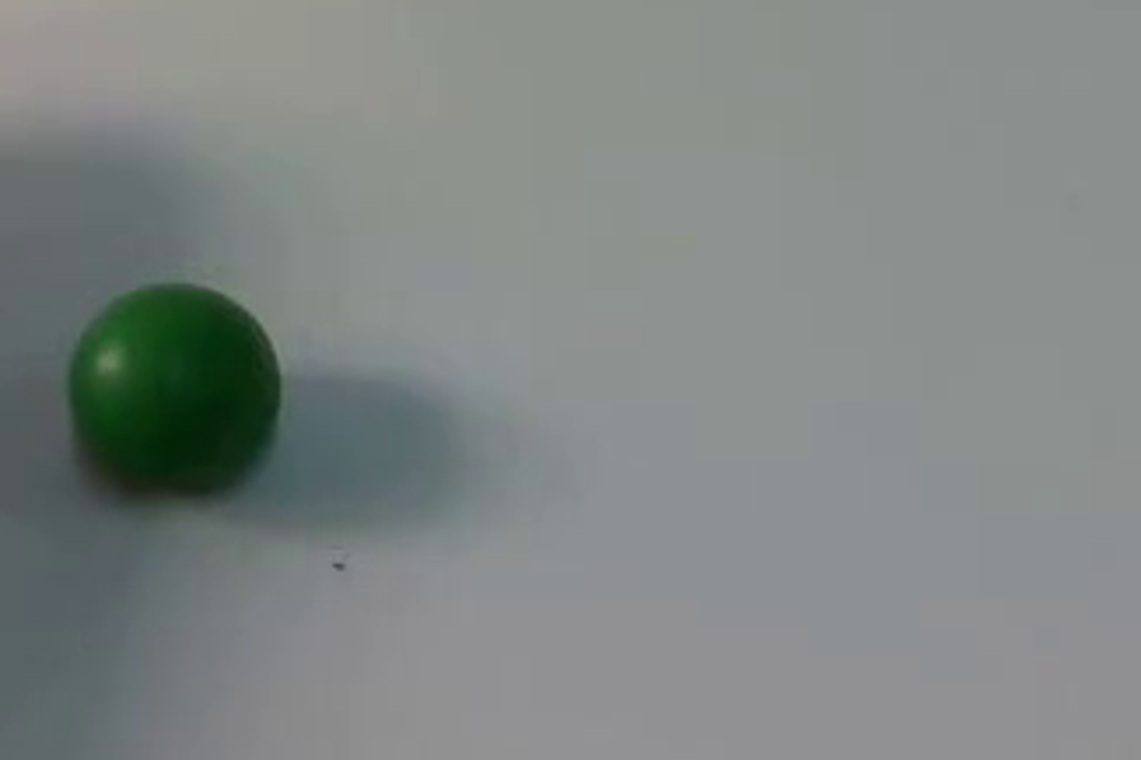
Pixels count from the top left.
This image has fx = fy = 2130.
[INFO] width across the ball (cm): 4.4
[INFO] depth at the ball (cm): 44.3
